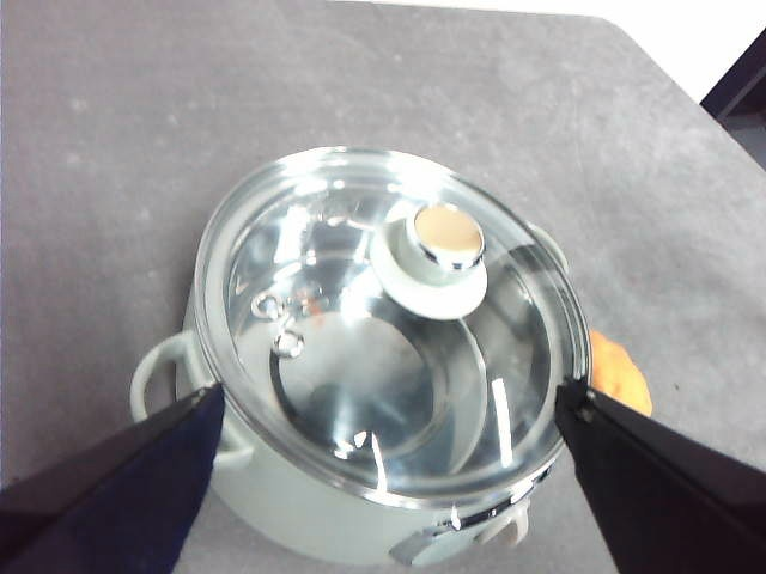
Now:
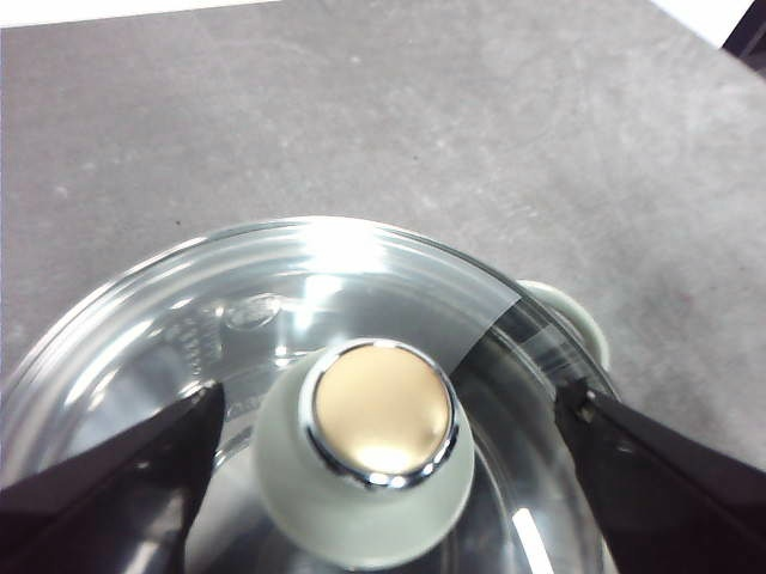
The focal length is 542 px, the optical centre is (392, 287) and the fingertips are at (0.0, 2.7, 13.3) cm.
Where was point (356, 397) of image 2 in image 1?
[435, 231]
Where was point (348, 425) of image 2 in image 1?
[432, 241]
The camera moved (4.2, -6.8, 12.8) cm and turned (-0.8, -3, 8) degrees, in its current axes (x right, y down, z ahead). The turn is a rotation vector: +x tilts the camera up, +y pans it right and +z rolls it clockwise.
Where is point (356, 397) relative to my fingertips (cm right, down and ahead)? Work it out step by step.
In image 1: (435, 231)
Lens distortion: small
Without the rotation = (435, 231) rotated by (0.8, 3, -8) degrees = (455, 216)
Parallax in y = 216 − 397 = -181 px
Pixels from centre = 216 − 287 = -71 px
Depth = (focal length × move down − pixels from centre × move ahead) / parallax = (542 × (-6.8) − (-71) × 12.8) / (-181) = (-3685.6 − (-908.8)) / (-181) = -2776.8 / (-181) = 15.3 cm
Right of the camera = (x − centre x) × depth / focal length = (356 − 392) × 15.3 / 542 = -1.0 cm
Down from the camera = (y − centre y) × depth / focal length = (397 − 287) × 15.3 / 542 = 3.1 cm
Offset = (right, down, depth) − fingertips = (-1.0, 3.1, 15.3) − (0.0, 2.7, 13.3) = (-1.0, 0.4, 2.0) cm
Would closing now pinch that exact spot? no
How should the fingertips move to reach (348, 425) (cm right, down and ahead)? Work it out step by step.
In image 1: (432, 241)
Lens distortion: small
Without the rotation = (432, 241) rotated by (0.8, 3, -8) degrees = (453, 226)
Parallax in y = 226 − 425 = -199 px
Pixels from centre = 226 − 287 = -61 px
Depth = (focal length × move down − pixels from centre × move ahead) / parallax = (542 × (-6.8) − (-61) × 12.8) / (-199) = (-3685.6 − (-780.8)) / (-199) = -2904.8 / (-199) = 14.6 cm
Right of the camera = (x − centre x) × depth / focal length = (348 − 392) × 14.6 / 542 = -1.2 cm
Down from the camera = (y − centre y) × depth / focal length = (425 − 287) × 14.6 / 542 = 3.7 cm
Offset = (right, down, depth) − fingertips = (-1.2, 3.7, 14.6) − (0.0, 2.7, 13.3) = (-1.2, 1.0, 1.3) cm
Would closing now pinch that exact spot? maybe
